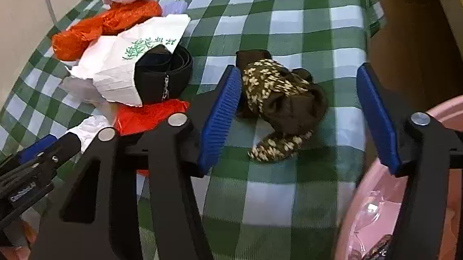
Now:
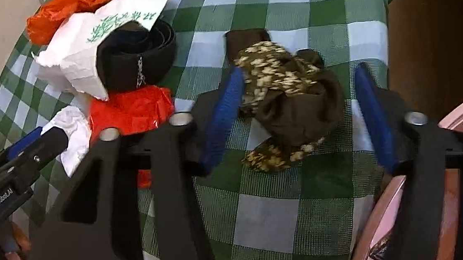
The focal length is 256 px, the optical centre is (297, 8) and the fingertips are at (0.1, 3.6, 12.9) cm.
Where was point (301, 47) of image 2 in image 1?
[296, 66]
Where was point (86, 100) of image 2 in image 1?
[111, 109]
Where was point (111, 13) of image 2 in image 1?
[135, 37]
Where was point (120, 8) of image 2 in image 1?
[143, 34]
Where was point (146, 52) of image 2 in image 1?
[171, 72]
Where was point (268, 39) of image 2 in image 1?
[270, 58]
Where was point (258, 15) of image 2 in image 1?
[261, 43]
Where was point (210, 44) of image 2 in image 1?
[221, 66]
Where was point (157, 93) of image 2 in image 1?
[179, 105]
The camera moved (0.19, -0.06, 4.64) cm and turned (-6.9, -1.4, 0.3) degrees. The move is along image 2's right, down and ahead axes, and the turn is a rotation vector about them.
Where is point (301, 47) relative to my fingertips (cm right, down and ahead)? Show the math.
In image 1: (296, 66)
Lens distortion: too large to triangulate
Estimated depth ~ 17.0 cm
Right of the camera = (x - centre x) * depth / focal length = (301 - 297) * 17.0 / 256 = 0.3 cm
Down from the camera = (y - centre y) * depth / focal length = (47 - 8) * 17.0 / 256 = 2.6 cm
Offset = (right, down, depth) - fingertips = (0.3, 2.6, 17.0) - (0.1, 3.6, 12.9) = (0.2, -1.0, 4.1) cm
If I closed now, would that point be between the fingertips? no
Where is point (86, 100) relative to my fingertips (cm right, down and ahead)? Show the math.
In image 1: (111, 109)
Lens distortion: too large to triangulate
Estimated depth ~ 14.0 cm
Right of the camera ~ -16.6 cm
Down from the camera ~ 7.3 cm
Offset = (right, down, depth) - fingertips = (-16.6, 7.3, 14.0) - (0.1, 3.6, 12.9) = (-16.7, 3.7, 1.1) cm
If I closed now, would that point be between the fingertips? no
